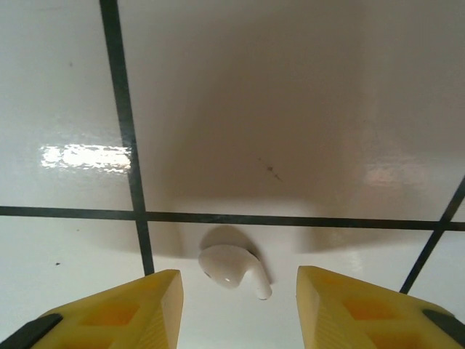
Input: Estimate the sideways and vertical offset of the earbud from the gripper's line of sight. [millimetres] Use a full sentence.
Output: Along its own axes, the gripper should go toward the earbud by 4 millimeters left and 3 millimeters up.
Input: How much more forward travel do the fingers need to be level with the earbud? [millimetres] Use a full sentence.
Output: The axial distance from the jaws to the earbud is 5 millimeters.
